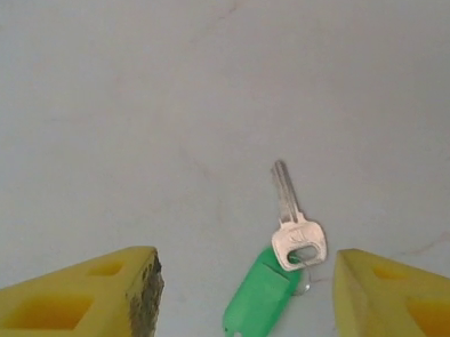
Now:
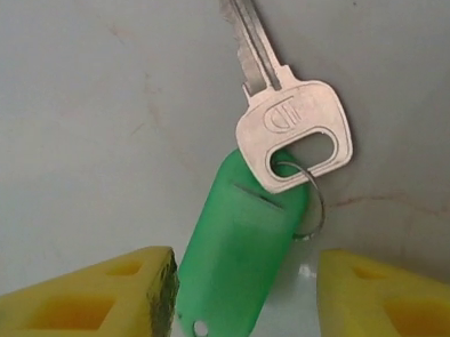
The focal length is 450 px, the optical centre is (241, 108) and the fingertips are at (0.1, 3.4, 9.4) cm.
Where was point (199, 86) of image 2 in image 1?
[253, 213]
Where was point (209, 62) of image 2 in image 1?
[261, 202]
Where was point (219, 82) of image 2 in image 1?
[265, 213]
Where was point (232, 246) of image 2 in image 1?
[263, 294]
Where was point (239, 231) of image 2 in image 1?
[265, 287]
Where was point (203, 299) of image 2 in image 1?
[244, 320]
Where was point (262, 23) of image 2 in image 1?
[292, 190]
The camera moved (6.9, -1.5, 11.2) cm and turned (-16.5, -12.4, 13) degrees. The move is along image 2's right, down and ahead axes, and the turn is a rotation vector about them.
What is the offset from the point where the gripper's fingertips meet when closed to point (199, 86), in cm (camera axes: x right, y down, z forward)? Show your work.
Same point in image 1: (253, 213)
Lens distortion: small
With the camera's turn undone = (253, 213) rotated by (16.5, 12.4, -13) degrees = (360, 67)
Shift in x = 360 - 199 = 161 px
Pixels from centre = 360 - 241 = 119 px
Depth = (focal length · move right - pixels from centre · move ahead) / shift = (450 · 6.9 - 119 · 11.2) / 161 = (3105 - 1332.8) / 161 = 1772.2 / 161 = 11.0 cm
Right of the camera = (x - centre x) · depth / focal length = (199 - 241) · 11.0 / 450 = -1.0 cm
Down from the camera = (y - centre y) · depth / focal length = (86 - 108) · 11.0 / 450 = -0.5 cm
Offset = (right, down, depth) - fingertips = (-1.0, -0.5, 11.0) - (0.1, 3.4, 9.4) = (-1.1, -3.9, 1.6) cm
Between the fingers? no
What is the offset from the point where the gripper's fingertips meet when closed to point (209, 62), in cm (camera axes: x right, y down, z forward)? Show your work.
Same point in image 1: (261, 202)
Lens distortion: small
With the camera's turn undone = (261, 202) rotated by (16.5, 12.4, -13) degrees = (366, 54)
Shift in x = 366 - 209 = 157 px
Pixels from centre = 366 - 241 = 125 px
Depth = (focal length · move right - pixels from centre · move ahead) / shift = (450 · 6.9 - 125 · 11.2) / 157 = (3105 - 1400) / 157 = 1705 / 157 = 10.9 cm
Right of the camera = (x - centre x) · depth / focal length = (209 - 241) · 10.9 / 450 = -0.8 cm
Down from the camera = (y - centre y) · depth / focal length = (62 - 108) · 10.9 / 450 = -1.1 cm
Offset = (right, down, depth) - fingertips = (-0.8, -1.1, 10.9) - (0.1, 3.4, 9.4) = (-0.9, -4.5, 1.5) cm
Between the fingers? no
